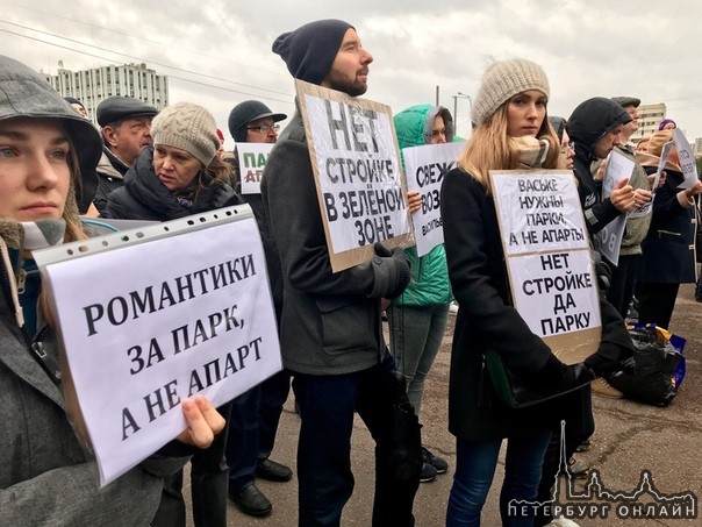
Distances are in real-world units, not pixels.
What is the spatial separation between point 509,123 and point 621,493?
2109 millimetres

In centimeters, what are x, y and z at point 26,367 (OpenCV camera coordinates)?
(-57, 18, 92)

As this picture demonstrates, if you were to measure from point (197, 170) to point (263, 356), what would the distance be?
1.47 metres

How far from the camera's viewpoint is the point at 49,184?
102cm

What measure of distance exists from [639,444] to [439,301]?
70.7 inches

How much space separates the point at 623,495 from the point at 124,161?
3508 mm

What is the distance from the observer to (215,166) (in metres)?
2.61

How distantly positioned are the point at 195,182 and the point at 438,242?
1.26 m

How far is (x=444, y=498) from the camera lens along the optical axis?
9.02ft

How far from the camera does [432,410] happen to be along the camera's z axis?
3889 mm

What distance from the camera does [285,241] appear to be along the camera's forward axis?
6.15 feet

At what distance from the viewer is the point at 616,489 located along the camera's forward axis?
288 cm

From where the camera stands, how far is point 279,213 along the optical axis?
1.87 meters

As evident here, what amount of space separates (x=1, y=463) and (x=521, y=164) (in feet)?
5.86

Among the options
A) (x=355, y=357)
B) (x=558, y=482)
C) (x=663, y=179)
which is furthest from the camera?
(x=663, y=179)

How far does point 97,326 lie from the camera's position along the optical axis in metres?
0.89

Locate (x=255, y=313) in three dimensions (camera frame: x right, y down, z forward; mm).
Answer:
(-227, 118, 1247)

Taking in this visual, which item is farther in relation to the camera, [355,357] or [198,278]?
[355,357]

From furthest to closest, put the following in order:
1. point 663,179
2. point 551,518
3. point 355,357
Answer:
point 663,179
point 551,518
point 355,357

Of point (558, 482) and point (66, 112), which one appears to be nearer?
point (66, 112)

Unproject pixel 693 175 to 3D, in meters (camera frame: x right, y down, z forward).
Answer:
(2.69, -0.69, 4.14)

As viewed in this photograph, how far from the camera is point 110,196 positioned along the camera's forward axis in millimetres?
2414

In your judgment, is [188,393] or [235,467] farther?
[235,467]
